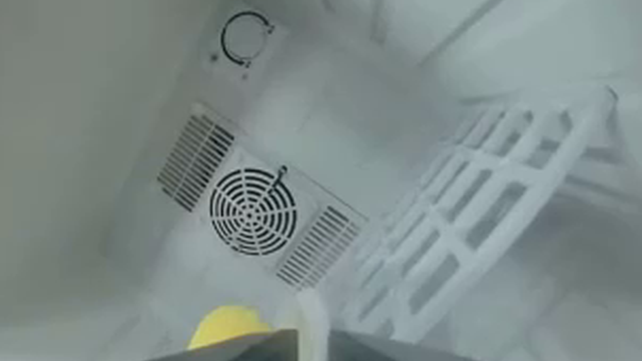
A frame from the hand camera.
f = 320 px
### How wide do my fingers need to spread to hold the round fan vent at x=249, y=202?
About 79 mm.

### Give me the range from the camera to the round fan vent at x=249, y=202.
About 281 mm.

